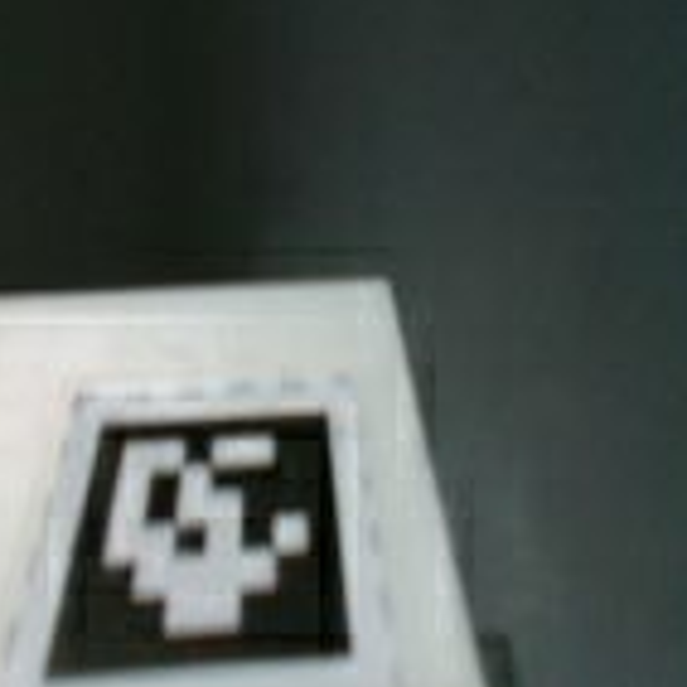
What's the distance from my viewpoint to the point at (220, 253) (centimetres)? 13.5 cm
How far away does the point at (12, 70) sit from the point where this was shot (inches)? 4.8 in
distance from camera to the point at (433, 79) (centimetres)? 13.3 cm
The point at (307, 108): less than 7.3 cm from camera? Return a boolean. False
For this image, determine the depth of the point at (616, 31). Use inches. 5.3 in
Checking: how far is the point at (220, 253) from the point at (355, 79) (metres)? 0.030 m
